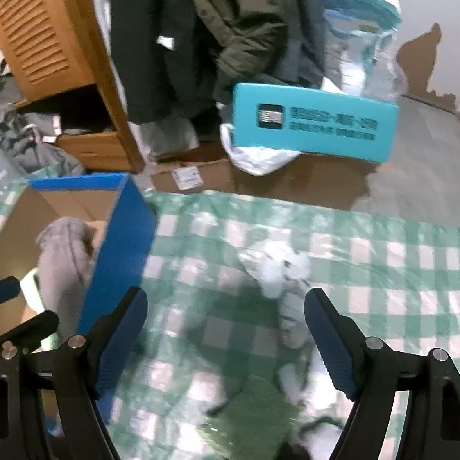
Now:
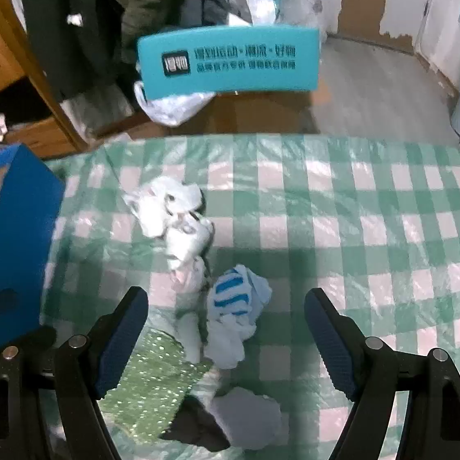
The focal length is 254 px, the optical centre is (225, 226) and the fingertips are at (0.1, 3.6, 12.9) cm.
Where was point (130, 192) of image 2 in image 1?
[243, 250]
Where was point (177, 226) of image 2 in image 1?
[293, 291]
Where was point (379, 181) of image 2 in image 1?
[437, 262]
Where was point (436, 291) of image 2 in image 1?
out of view
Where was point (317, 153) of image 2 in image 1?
[396, 234]
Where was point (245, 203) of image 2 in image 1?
[339, 273]
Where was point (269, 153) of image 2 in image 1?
[360, 230]
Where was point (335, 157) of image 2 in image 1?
[408, 239]
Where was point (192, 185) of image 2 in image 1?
[302, 254]
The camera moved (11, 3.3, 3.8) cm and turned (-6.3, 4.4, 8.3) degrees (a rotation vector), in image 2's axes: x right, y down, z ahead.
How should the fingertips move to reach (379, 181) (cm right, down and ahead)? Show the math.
In image 1: (437, 262)
Lens distortion: too large to triangulate
Estimated depth ~ 27.2 cm
Right of the camera ~ 19.3 cm
Down from the camera ~ -5.7 cm
Offset = (right, down, depth) - fingertips = (19.3, -5.7, 27.2) - (0.1, 3.6, 12.9) = (19.2, -9.3, 14.3) cm
If I closed now, would that point be between the fingertips? no
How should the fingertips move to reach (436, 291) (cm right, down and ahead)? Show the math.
In image 1: out of view, so can't triangulate
Estimated depth ~ 21.3 cm
Right of the camera ~ 24.9 cm
Down from the camera ~ 7.7 cm
Offset = (right, down, depth) - fingertips = (24.9, 7.7, 21.3) - (0.1, 3.6, 12.9) = (24.8, 4.1, 8.4) cm
If I closed now, would that point be between the fingertips? no
